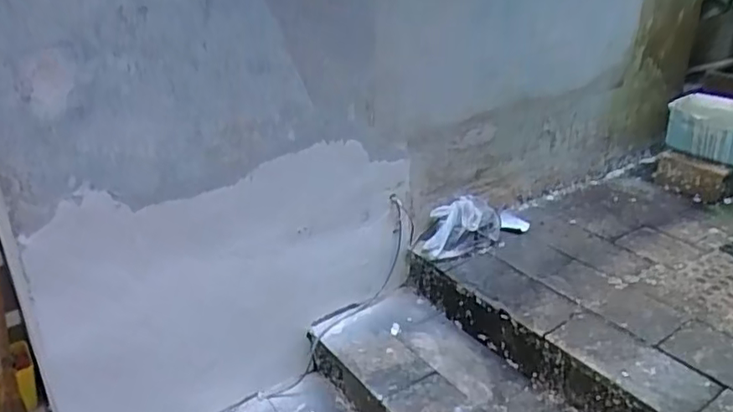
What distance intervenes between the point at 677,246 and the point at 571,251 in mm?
359

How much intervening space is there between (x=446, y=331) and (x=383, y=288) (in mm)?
224

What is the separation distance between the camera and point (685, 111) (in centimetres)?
227.6

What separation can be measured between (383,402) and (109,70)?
87.0 cm

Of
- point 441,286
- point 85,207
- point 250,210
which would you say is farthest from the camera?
point 441,286

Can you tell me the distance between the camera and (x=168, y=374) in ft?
4.438

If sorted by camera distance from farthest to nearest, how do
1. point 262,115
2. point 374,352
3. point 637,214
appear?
1. point 637,214
2. point 374,352
3. point 262,115

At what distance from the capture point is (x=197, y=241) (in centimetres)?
128.9

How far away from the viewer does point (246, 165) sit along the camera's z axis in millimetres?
1247

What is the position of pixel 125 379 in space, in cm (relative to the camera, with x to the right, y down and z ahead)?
(-52.1, 37.5, 129.2)

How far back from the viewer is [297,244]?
147.7 cm

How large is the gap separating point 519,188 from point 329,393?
0.982 meters

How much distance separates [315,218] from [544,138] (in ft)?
3.402

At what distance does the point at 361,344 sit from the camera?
5.045 ft

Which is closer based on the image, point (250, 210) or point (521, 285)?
point (250, 210)

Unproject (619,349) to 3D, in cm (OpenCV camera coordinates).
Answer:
(54.7, 31.1, 129.7)

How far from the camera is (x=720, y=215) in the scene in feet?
6.504

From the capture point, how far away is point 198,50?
105.4 centimetres

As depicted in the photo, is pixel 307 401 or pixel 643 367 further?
pixel 307 401

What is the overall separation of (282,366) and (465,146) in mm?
825

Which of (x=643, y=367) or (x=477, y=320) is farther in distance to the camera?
(x=477, y=320)

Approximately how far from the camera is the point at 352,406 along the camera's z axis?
1.484m

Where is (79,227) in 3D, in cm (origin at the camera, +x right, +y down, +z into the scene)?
(-52.5, 3.9, 109.6)
